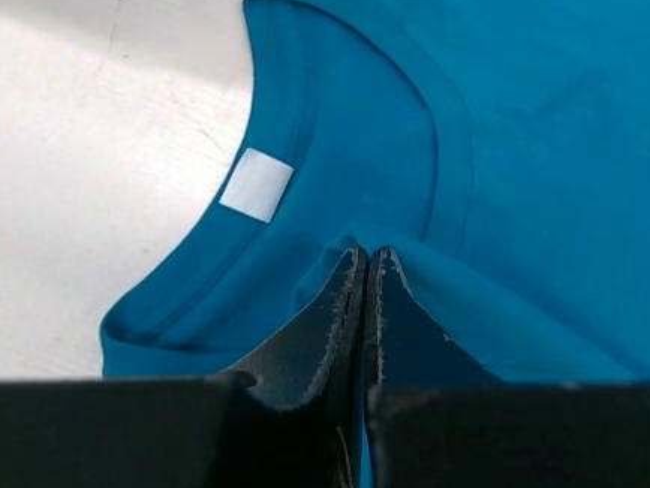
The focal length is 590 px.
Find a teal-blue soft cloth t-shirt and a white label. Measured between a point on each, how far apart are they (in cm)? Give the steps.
Teal-blue soft cloth t-shirt: pixel (566, 60), depth: about 26.6 cm
White label: pixel (261, 177), depth: about 24.4 cm
Difference across the image: about 14.4 cm
Depth difference = 26.6 - 24.4 = 2.2 cm
Straight-line distance = sqrt(difference across the image^2 + depth difference^2) = sqrt(14.4^2 + 2.2^2) = 14.6 cm
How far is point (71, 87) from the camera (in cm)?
25.0
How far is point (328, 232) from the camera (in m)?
0.243
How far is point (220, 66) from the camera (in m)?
0.256
